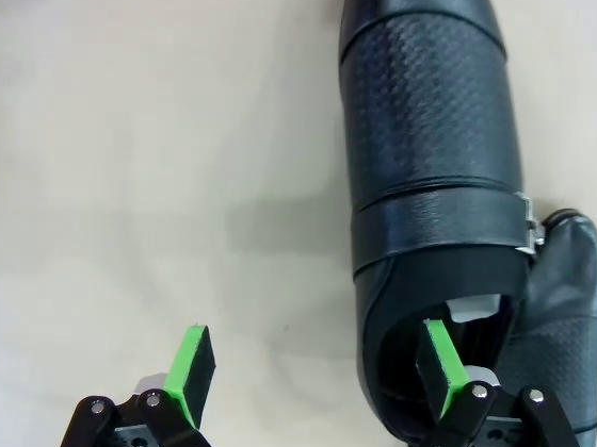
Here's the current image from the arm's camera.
3D dist pixel (304, 75) to pixel (335, 15)	0.036 m
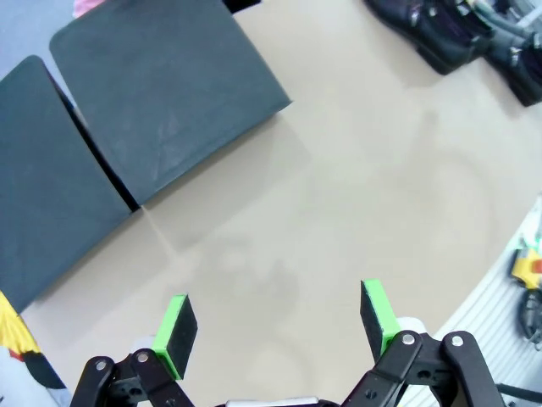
3D dist pixel (301, 141) to pixel (328, 192)	0.079 m
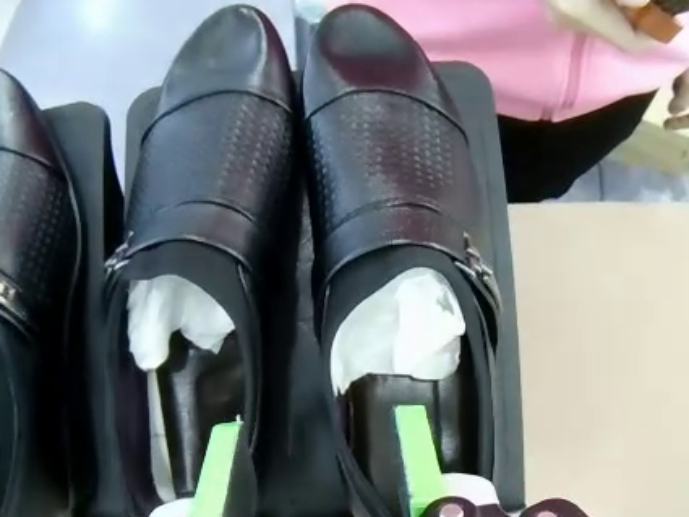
3D dist pixel (582, 217) to pixel (342, 397)	0.274 m
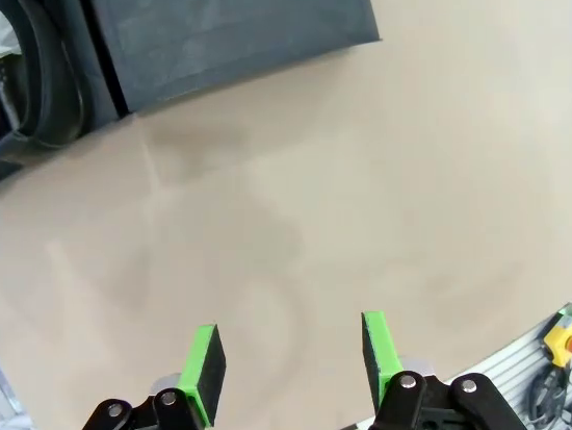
3D dist pixel (23, 36) to pixel (357, 246)	0.334 m
